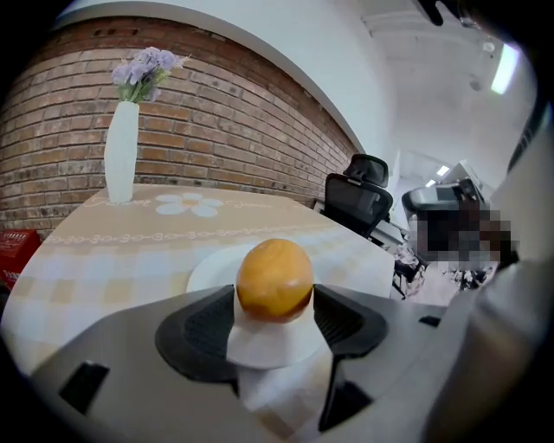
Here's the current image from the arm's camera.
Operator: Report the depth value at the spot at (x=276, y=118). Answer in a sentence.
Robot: The distance from the camera to the spot at (x=276, y=118) is 63.1 cm.
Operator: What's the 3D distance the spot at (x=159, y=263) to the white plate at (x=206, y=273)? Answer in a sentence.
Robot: The spot at (x=159, y=263) and the white plate at (x=206, y=273) sit about 6.2 cm from each other.
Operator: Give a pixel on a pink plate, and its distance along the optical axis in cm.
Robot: I can't spot any pink plate.
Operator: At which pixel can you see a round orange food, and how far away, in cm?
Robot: (x=274, y=275), 8.5 cm
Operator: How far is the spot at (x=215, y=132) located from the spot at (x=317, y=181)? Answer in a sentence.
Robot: The Euclidean distance from the spot at (x=215, y=132) to the spot at (x=317, y=181) measures 89.4 cm.
